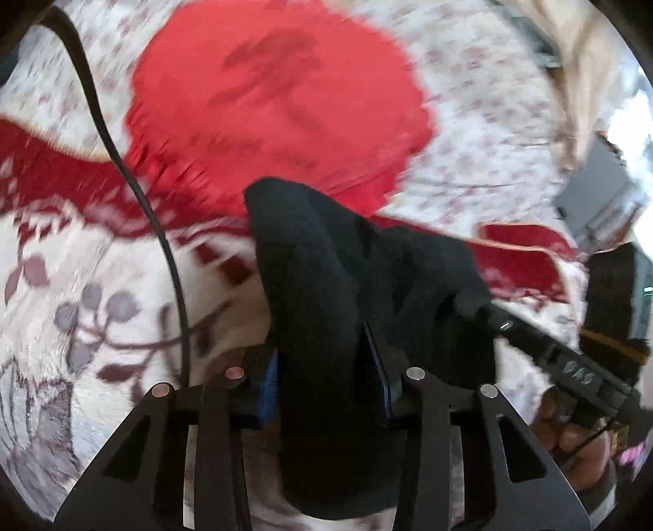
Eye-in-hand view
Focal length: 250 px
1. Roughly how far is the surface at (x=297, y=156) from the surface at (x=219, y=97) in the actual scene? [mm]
About 104 mm.
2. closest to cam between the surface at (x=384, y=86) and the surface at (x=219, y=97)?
The surface at (x=219, y=97).
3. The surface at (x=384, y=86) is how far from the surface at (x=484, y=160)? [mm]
About 349 mm.
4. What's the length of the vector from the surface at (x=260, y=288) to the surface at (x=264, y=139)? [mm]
About 145 mm.
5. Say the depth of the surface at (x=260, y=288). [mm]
About 195 mm.
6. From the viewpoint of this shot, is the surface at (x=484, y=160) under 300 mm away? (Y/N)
N.
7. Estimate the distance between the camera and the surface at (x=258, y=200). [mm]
About 139 mm.
